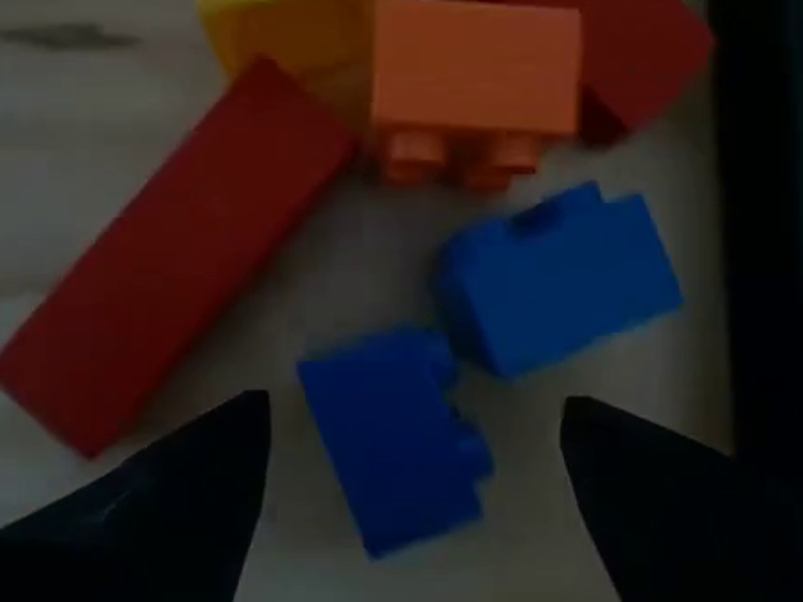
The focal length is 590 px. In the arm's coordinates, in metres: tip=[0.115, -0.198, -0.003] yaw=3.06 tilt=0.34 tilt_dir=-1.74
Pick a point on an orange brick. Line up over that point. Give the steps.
Orange brick: pixel (475, 78)
Spot straight below the gripper: (426, 415)
Offset right in the picture ≈ 0.006 m
Offset up in the picture ≈ 0.058 m
Picture right, in the arm's axes = (cos(yaw), sin(yaw)) = (cos(3.06), sin(3.06)) = (-0.997, 0.082)
Picture up, in the arm's axes = (-sin(yaw), cos(yaw)) = (-0.082, -0.997)
Move = offset right × picture right + offset up × picture up = 0.006 × (-0.997, 0.082) + 0.058 × (-0.082, -0.997) = (-0.011, -0.057) m
Goal = tip + move = (0.115, -0.198) + (-0.011, -0.057) = (0.104, -0.255) m
Length of the move = √((-0.011)² + (-0.057)²) = 0.058 m
Lined up already (within 0.02 m)? 0.058 ≥ 0.02, so no
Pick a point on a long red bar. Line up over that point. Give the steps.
Long red bar: pixel (167, 257)
Spot straight below the gripper: (426, 415)
Offset right in the picture ≈ -0.048 m
Offset up in the picture ≈ 0.029 m
Picture right, in the arm's axes = (cos(yaw), sin(yaw)) = (cos(3.06), sin(3.06)) = (-0.997, 0.082)
Picture up, in the arm's axes = (-sin(yaw), cos(yaw)) = (-0.082, -0.997)
Move = offset right × picture right + offset up × picture up = -0.048 × (-0.997, 0.082) + 0.029 × (-0.082, -0.997) = (0.045, -0.033) m
Goal = tip + move = (0.115, -0.198) + (0.045, -0.033) = (0.160, -0.231) m
Length of the move = √(0.045² + (-0.033)²) = 0.056 m
Lined up already (within 0.02 m)? 0.056 ≥ 0.02, so no
